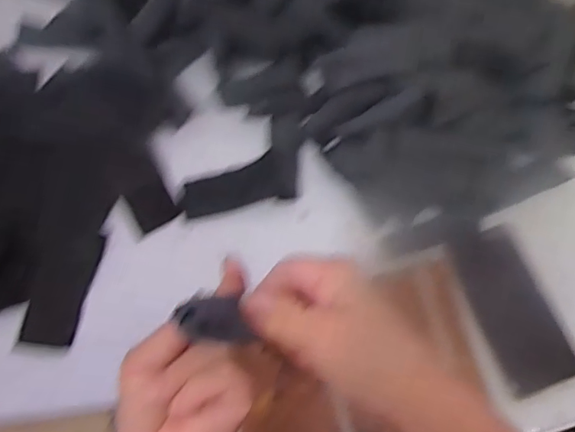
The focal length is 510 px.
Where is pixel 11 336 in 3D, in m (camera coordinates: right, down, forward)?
(-0.277, 0.122, 0.557)

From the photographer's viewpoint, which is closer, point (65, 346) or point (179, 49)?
point (65, 346)

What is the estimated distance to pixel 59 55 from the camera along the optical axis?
70.5 centimetres

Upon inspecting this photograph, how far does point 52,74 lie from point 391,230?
0.481m

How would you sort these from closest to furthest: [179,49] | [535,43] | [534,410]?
[534,410] < [535,43] < [179,49]

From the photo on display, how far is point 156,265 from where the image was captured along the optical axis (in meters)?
0.568

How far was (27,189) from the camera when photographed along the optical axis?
23.55 inches

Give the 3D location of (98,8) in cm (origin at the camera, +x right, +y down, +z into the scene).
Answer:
(-23.6, -26.4, 67.7)

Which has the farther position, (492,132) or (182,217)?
(182,217)

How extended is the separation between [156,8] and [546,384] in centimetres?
60.6

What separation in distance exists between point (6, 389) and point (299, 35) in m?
0.482

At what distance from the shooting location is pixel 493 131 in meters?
0.506

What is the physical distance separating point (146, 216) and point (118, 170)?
6.6 cm

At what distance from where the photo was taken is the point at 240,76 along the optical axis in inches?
23.39

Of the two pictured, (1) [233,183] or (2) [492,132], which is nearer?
(2) [492,132]

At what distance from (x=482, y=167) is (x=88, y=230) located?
42.7cm

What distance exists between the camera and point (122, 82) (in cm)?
63.1

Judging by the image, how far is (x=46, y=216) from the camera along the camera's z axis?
584mm

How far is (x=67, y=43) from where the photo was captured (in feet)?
2.317

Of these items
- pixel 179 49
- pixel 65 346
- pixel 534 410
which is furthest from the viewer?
pixel 179 49

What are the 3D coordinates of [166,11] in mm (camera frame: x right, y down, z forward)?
(-145, -251, 642)

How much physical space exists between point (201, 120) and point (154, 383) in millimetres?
389

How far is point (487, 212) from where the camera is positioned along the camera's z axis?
0.513 meters
